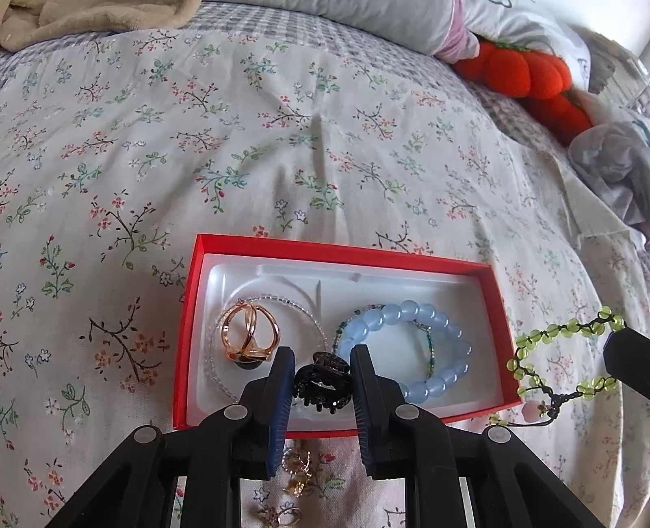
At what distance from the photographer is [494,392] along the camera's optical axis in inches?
5.93

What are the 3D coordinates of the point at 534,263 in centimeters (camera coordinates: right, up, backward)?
(24.7, 1.2, -29.3)

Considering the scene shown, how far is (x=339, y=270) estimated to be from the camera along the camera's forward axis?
165 millimetres

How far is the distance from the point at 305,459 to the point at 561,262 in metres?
0.39

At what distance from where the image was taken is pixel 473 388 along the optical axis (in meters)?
0.15

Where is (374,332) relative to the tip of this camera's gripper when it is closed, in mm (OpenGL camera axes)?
(26, 3, -28)

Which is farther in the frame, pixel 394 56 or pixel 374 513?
pixel 394 56

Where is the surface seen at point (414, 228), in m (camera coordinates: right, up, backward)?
(0.078, 0.040, -0.253)

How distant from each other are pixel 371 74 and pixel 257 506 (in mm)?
467

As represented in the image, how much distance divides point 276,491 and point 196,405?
7.7 cm

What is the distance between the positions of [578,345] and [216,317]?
0.38 metres

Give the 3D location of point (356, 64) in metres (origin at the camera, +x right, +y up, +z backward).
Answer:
(0.041, 0.284, -0.334)

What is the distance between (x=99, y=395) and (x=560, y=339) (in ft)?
1.35

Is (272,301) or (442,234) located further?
(442,234)

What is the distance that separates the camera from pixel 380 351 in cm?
15.5

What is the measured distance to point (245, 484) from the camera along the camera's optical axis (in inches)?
5.34

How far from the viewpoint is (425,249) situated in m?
0.25

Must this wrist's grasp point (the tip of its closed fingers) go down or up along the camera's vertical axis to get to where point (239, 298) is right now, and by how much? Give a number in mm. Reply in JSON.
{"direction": "up", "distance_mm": 22}

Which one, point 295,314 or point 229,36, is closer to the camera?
point 295,314

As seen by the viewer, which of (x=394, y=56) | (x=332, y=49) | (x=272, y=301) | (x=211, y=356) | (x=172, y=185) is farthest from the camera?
(x=394, y=56)

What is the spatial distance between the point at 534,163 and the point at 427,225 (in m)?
0.35

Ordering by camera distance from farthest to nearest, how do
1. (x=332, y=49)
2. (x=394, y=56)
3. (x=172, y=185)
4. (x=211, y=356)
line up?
(x=394, y=56)
(x=332, y=49)
(x=172, y=185)
(x=211, y=356)

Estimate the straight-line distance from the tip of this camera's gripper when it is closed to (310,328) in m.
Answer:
0.03

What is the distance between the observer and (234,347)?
0.13m

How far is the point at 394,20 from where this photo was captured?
1.471ft

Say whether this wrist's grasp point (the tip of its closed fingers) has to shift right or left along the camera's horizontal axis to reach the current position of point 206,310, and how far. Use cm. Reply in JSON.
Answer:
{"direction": "left", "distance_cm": 5.8}

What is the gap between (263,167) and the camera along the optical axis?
24.1cm
